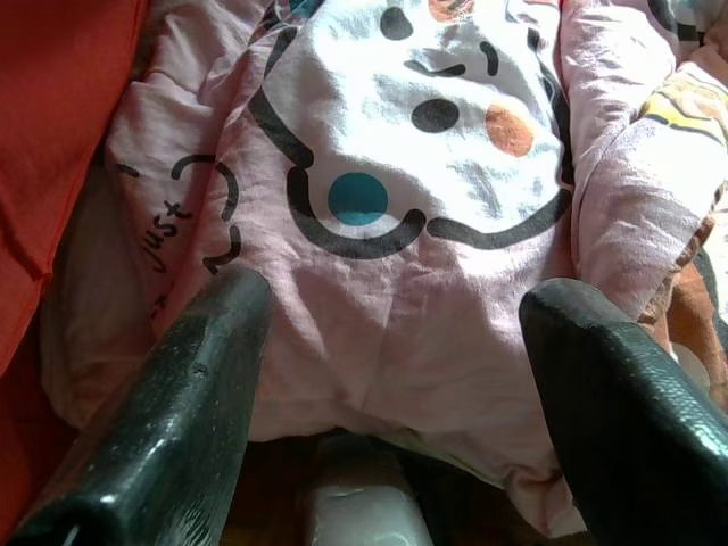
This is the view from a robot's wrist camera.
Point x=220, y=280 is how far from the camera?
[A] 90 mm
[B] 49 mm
A

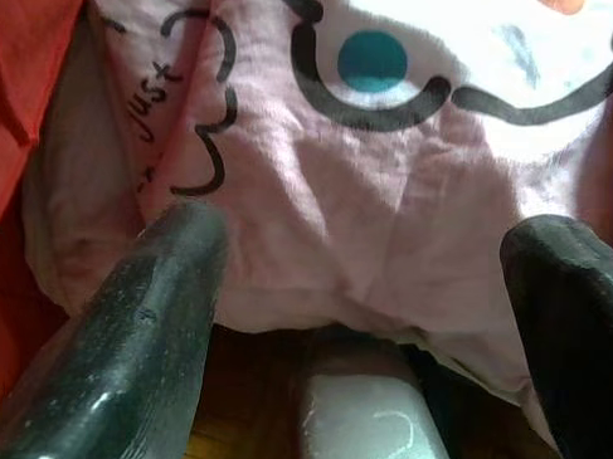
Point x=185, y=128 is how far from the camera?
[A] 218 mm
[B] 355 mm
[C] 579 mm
A

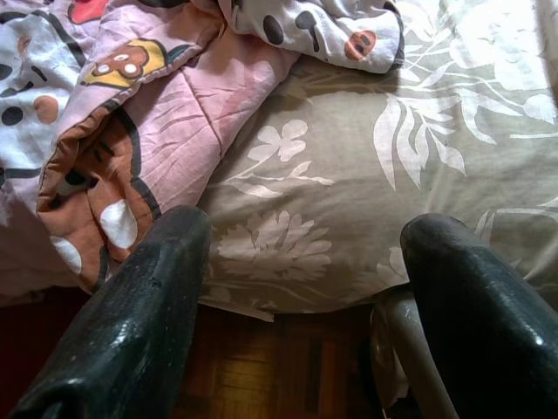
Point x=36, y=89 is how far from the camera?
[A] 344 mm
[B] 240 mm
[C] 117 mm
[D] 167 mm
A

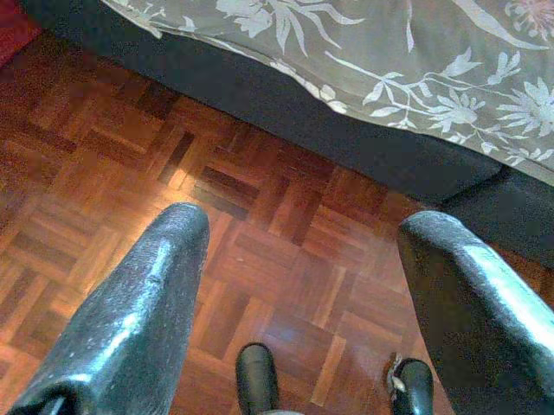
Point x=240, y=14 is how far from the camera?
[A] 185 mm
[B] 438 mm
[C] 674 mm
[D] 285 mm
B

